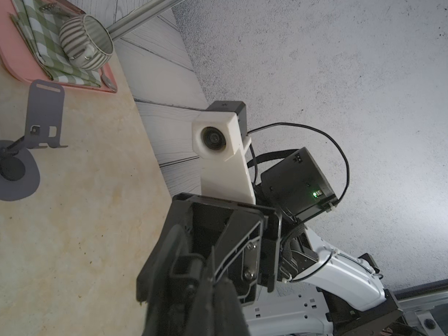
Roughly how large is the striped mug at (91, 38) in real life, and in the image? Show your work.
True span ≈ 10.6 cm
Endpoints: (66, 54), (106, 30)
Apparent span = sqrt((106 - 66)^2 + (54 - 30)^2) = 47 px
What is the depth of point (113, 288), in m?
0.45
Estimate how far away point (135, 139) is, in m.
0.71
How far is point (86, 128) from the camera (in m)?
0.53
